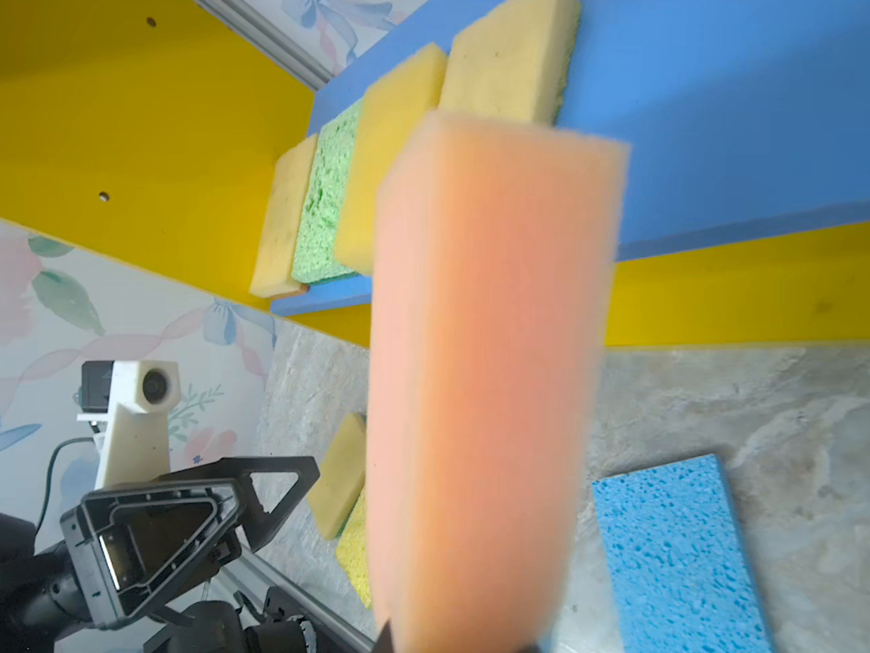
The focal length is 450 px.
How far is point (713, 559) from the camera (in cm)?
24.3
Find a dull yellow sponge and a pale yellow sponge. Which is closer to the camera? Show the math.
Dull yellow sponge: at (334, 495), depth: about 48.5 cm
Pale yellow sponge: at (402, 94), depth: about 26.0 cm
Comparison: 26.0 < 48.5
Closer to the camera: pale yellow sponge
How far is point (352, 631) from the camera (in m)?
0.453
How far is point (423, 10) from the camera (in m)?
0.315
